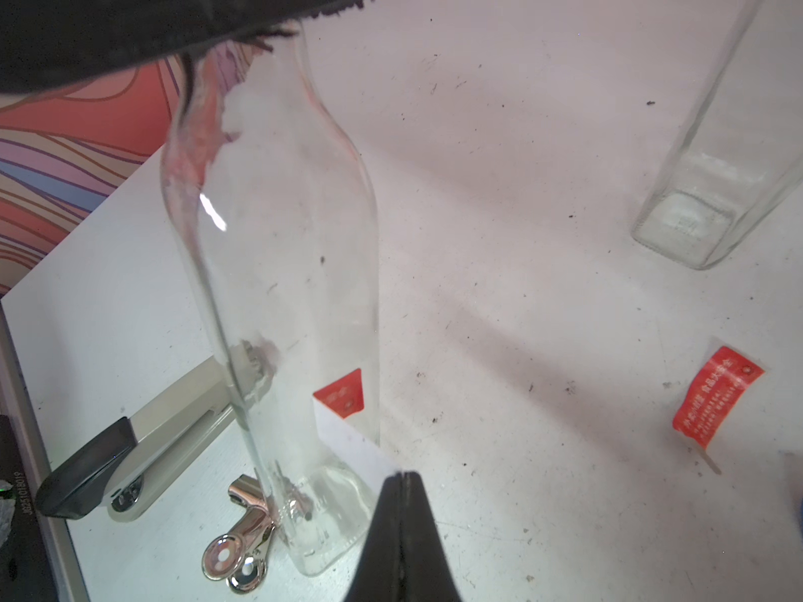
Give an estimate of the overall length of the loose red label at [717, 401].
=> 0.055 m
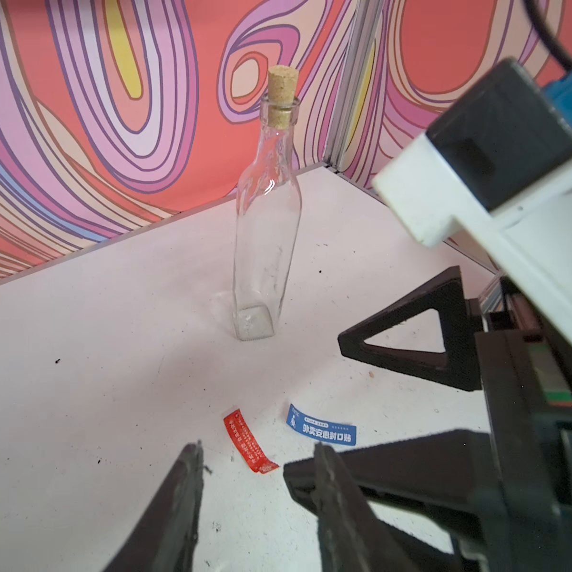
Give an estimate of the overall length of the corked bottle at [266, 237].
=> 0.279 m
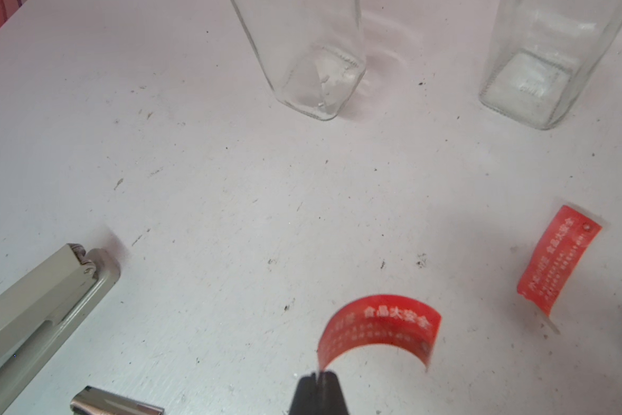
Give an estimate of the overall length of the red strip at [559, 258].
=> 0.055 m
